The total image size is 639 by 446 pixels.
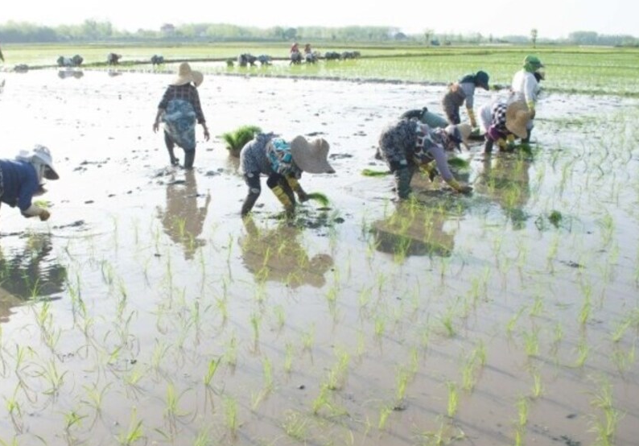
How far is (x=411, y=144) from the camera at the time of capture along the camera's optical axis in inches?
249

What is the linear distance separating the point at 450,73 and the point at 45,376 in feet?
65.1

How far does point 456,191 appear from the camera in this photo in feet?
22.5

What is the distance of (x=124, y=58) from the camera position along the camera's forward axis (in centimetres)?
3351

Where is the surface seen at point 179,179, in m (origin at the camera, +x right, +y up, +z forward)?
(-1.55, 0.48, 7.27)

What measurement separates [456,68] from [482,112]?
1515cm

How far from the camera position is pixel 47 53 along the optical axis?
1535 inches

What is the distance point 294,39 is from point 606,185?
235 feet

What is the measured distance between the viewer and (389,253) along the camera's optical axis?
5.02 metres

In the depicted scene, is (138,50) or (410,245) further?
(138,50)

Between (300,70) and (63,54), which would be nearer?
(300,70)

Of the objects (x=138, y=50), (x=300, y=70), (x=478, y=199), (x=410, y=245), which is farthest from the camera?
(x=138, y=50)

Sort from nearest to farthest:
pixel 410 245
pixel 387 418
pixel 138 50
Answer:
pixel 387 418 → pixel 410 245 → pixel 138 50

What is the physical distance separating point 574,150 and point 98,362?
286 inches

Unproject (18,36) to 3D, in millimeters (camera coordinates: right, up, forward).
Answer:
(-34988, 21728, 75572)

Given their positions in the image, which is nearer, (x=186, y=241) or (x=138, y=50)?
(x=186, y=241)

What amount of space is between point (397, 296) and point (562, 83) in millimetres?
15727

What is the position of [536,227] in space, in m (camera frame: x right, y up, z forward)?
(1.77, -0.04, 5.64)

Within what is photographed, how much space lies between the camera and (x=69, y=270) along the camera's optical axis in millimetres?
4560

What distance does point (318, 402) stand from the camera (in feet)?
9.53

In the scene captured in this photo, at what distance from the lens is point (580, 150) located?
28.9 ft

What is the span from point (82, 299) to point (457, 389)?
2328mm

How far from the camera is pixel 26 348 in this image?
339 centimetres
